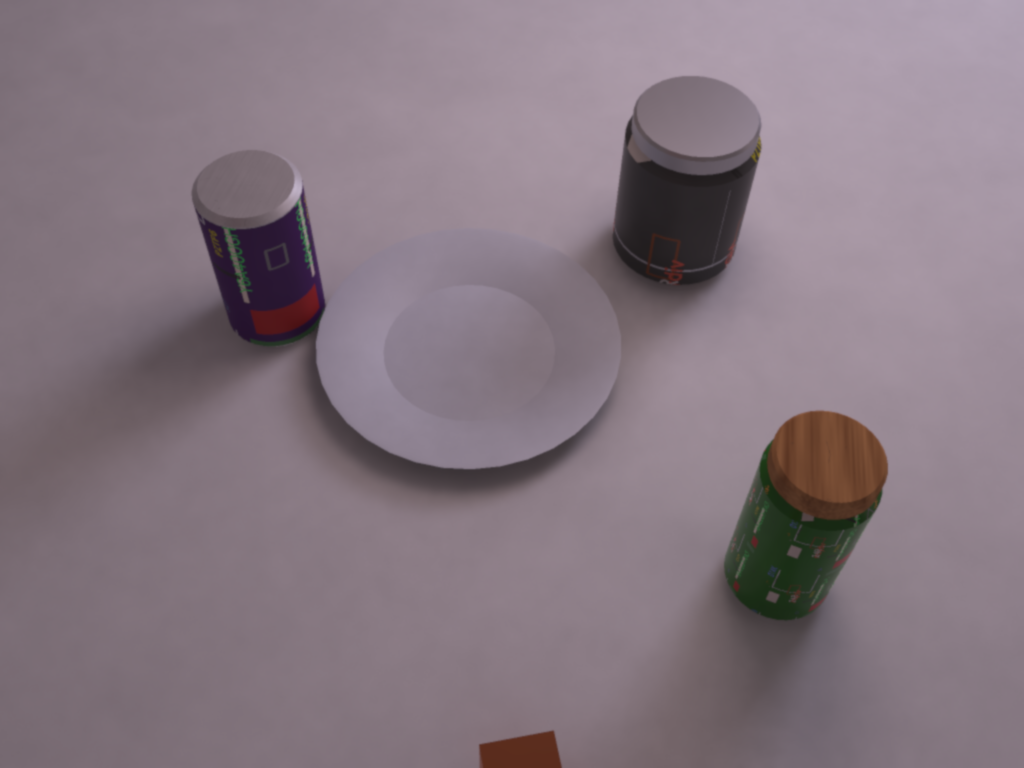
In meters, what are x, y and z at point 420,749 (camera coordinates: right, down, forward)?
(-0.049, 0.194, 0.588)

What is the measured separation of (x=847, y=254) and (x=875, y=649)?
0.304 meters

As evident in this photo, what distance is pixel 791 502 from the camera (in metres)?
0.540

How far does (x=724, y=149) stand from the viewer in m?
0.689

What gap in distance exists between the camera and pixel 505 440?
2.259ft

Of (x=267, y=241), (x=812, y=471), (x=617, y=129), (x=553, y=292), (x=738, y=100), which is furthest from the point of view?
(x=617, y=129)

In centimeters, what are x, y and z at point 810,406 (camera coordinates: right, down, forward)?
(19.5, 1.5, 72.2)

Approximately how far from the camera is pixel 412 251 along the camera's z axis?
0.778 meters

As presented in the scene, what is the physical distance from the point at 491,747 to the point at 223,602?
0.186m

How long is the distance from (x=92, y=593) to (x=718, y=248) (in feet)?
1.487

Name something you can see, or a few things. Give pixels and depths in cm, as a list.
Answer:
- jar (804, 513): 54.2 cm
- plate (468, 348): 74.1 cm

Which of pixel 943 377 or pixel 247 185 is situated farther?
pixel 943 377

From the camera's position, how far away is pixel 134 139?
2.826 ft

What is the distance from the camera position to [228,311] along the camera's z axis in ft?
2.390

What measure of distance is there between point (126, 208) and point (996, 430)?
0.628 m

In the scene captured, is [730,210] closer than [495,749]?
No

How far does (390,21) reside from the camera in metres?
0.953

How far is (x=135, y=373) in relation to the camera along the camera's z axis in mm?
730
